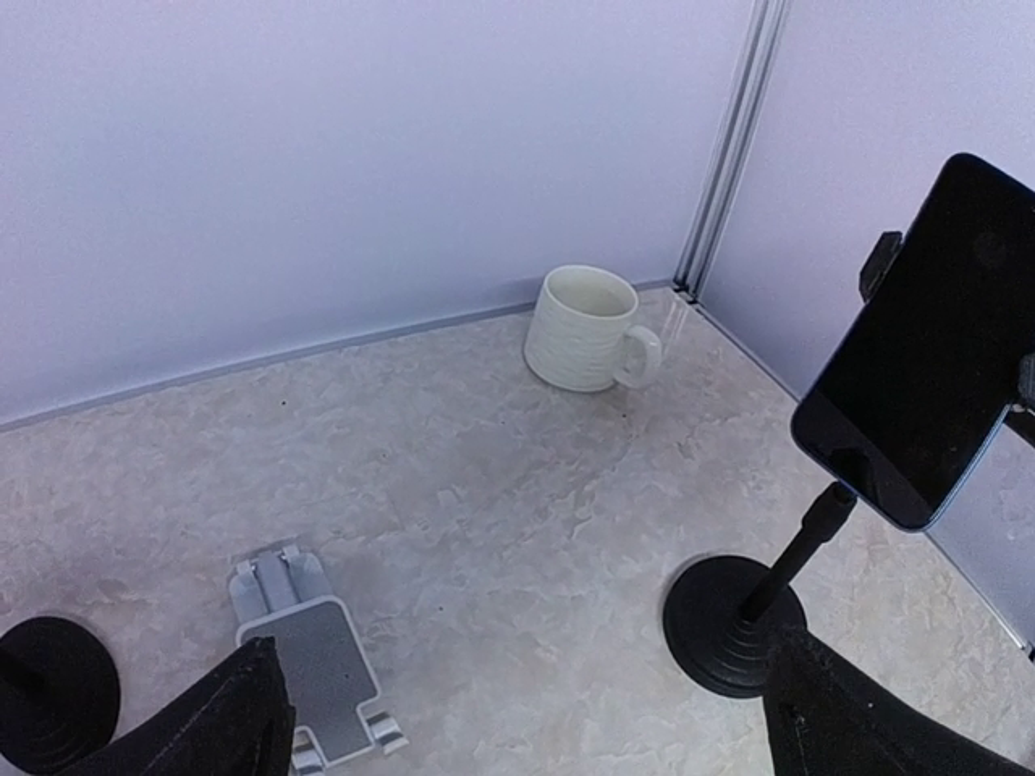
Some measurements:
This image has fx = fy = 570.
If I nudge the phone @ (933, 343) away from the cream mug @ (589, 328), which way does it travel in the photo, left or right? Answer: Right
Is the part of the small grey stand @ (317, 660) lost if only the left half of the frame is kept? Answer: No
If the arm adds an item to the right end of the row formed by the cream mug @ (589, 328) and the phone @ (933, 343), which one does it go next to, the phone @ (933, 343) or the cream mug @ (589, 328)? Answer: The phone
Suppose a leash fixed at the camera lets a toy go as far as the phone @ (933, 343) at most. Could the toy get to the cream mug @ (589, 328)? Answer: No
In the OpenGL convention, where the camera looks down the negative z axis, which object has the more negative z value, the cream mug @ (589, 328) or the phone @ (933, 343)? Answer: The cream mug
